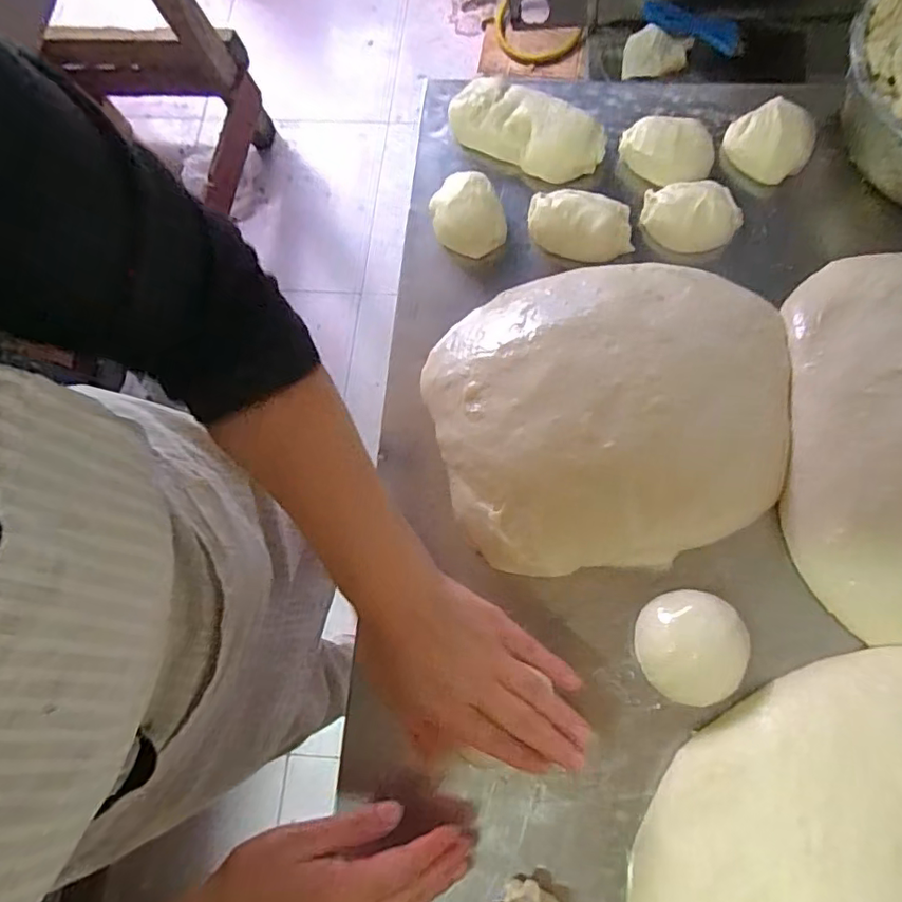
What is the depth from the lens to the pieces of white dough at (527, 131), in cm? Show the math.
Opposite edges: (453, 98), (600, 163)
Real size parallel to the image plane ≈ 14.8 cm
Size in pixels = √((600 - 453)² + (163 - 98)²) = 161 px
Focal length ≈ 600 px
Distance from the camera = focal length · real size / size in pixels = 600 · 14.8 / 161 = 55.2 cm
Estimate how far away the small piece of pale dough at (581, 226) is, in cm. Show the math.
Opposite edges: (527, 217), (632, 235)
Real size parallel to the image plane ≈ 9.3 cm
Size in pixels = √((632 - 527)² + (235 - 217)²) = 107 px
Distance from the camera = focal length · real size / size in pixels = 600 · 9.3 / 107 = 52.1 cm
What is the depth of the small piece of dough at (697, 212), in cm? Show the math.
Opposite edges: (638, 217), (743, 217)
Real size parallel to the image plane ≈ 9.2 cm
Size in pixels = 743 - 638 = 105 px
Distance from the camera = focal length · real size / size in pixels = 600 · 9.2 / 105 = 52.6 cm
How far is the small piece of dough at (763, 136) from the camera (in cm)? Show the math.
Opposite edges: (729, 163), (812, 116)
Real size parallel to the image plane ≈ 8.7 cm
Size in pixels = √((812 - 729)² + (163 - 116)²) = 95 px
Distance from the camera = focal length · real size / size in pixels = 600 · 8.7 / 95 = 54.9 cm
